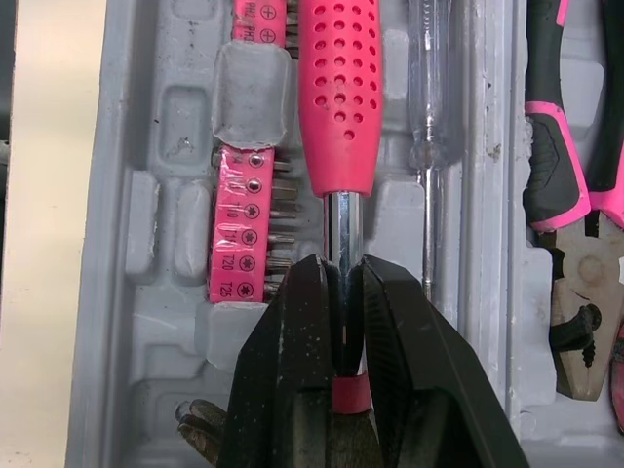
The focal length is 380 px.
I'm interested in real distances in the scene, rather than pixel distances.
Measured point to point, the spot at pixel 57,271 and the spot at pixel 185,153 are 5.6 cm apart.
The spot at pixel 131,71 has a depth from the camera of 10.7 cm.
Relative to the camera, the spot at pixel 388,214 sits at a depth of 11.7 cm.
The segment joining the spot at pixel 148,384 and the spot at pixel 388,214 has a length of 9.0 cm.
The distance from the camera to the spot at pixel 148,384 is 11.5 cm.
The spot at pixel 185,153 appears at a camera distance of 12.4 cm.
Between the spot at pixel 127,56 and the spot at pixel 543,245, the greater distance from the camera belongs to the spot at pixel 543,245.
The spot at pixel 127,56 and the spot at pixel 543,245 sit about 14.3 cm from each other.
